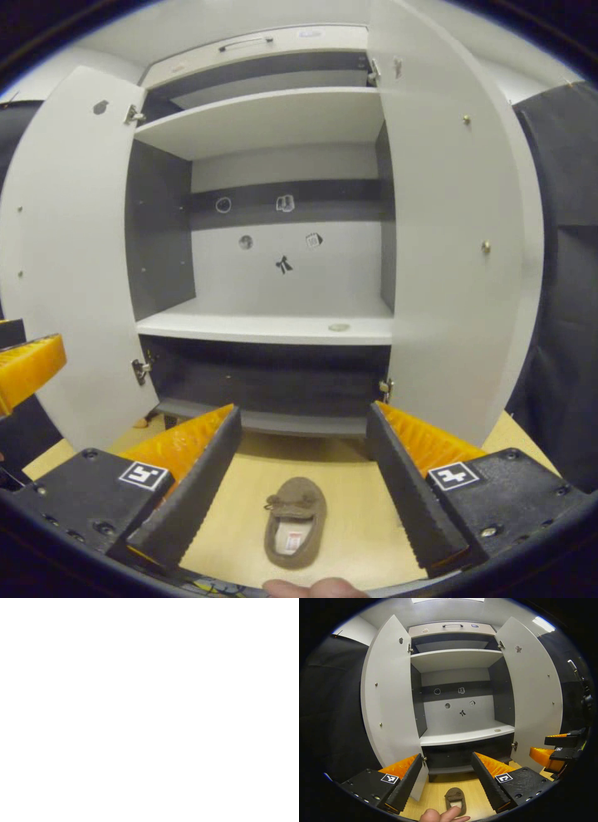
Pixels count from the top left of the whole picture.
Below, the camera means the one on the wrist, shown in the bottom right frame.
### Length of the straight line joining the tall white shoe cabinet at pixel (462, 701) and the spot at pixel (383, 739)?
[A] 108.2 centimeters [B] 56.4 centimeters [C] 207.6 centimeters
[B]

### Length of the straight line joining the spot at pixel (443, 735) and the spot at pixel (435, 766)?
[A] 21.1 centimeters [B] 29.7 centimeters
[A]

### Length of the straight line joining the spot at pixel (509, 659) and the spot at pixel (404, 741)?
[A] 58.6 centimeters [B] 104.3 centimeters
[A]

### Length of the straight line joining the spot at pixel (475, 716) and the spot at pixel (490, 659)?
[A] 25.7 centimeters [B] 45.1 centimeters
[B]

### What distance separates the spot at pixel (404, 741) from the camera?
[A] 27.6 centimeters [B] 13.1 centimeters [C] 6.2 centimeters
[A]

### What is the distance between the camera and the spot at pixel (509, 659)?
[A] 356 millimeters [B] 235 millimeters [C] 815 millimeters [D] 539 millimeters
[A]

